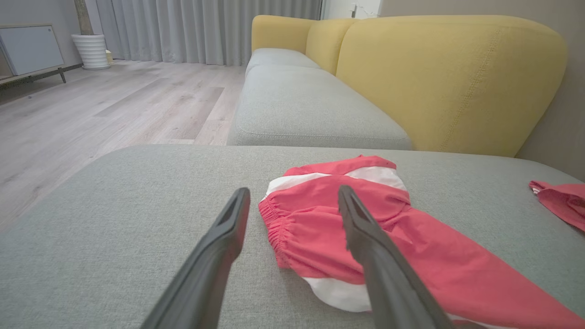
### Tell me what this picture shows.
Two dark gripper fingers are poised over a crumpled red and white piece of fabric lying on a grey sofa with yellow back cushions.

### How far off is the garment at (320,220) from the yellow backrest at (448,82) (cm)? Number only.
64.7

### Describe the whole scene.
A long grey sofa with a yellow back stretches away from the camera in a room with a pale wood-look floor. Red and white fabric lies crumpled on the near seat between two dark gripper fingers, with another bit of red fabric at the right edge. In the background are grey curtains, a white ribbed plant pot and part of a low cabinet.

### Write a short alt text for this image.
Gripper above red and white cloth on sofa

